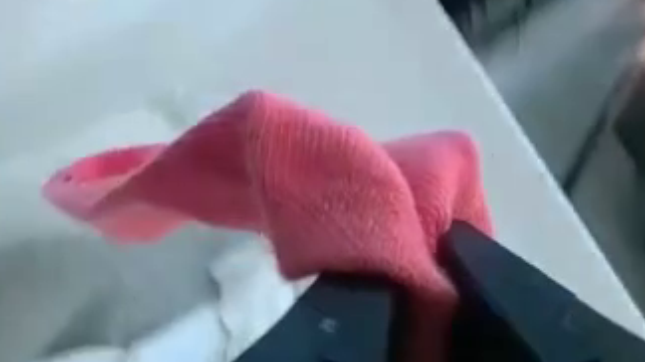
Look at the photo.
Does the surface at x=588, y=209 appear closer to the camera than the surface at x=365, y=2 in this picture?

no

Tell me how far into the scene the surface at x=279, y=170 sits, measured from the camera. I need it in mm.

about 97mm

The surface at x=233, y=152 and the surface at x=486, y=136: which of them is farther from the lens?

the surface at x=486, y=136

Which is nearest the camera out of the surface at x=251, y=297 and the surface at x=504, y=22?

the surface at x=251, y=297

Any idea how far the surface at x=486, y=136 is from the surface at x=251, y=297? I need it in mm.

about 203mm

